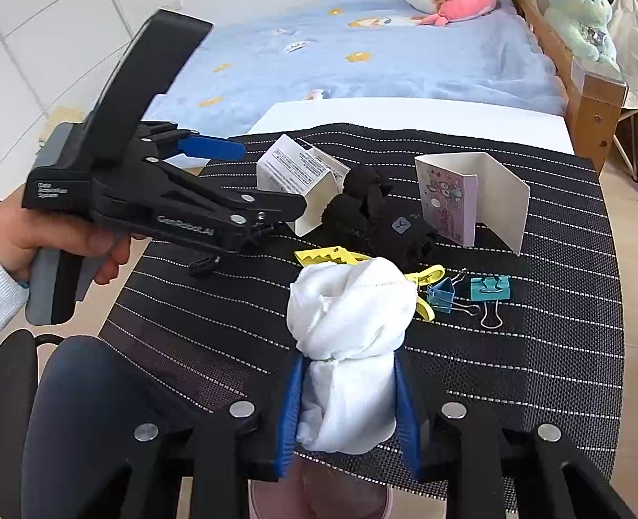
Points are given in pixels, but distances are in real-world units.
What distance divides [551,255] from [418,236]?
103mm

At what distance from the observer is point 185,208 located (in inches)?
5.65

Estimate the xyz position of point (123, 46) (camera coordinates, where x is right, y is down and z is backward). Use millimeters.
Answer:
(-1430, -1518, -1605)

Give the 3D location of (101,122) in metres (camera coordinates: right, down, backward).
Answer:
(-0.102, -0.063, -0.114)

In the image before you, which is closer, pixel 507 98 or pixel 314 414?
pixel 314 414

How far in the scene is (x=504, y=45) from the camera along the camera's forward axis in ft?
1.620

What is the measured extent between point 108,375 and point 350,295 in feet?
0.901

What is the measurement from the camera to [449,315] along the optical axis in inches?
7.24

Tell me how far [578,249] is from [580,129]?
22.1cm

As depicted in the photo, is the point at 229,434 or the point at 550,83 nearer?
the point at 229,434

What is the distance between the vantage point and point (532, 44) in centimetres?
44.1

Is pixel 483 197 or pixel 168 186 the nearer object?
pixel 168 186

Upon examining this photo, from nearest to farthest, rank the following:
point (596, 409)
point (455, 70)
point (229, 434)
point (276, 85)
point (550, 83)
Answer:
point (229, 434) < point (596, 409) < point (550, 83) < point (455, 70) < point (276, 85)

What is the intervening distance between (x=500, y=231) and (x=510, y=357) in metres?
0.086

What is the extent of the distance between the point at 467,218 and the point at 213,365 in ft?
0.639

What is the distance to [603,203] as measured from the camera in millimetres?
191

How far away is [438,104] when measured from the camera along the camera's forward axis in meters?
0.326

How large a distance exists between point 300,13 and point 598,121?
139.9cm

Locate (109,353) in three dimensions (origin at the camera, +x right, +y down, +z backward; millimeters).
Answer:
(-203, 87, -252)

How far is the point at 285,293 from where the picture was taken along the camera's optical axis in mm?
225

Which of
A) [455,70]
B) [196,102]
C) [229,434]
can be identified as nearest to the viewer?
[229,434]

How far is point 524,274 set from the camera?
0.181 meters

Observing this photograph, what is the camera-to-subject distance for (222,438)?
67 millimetres
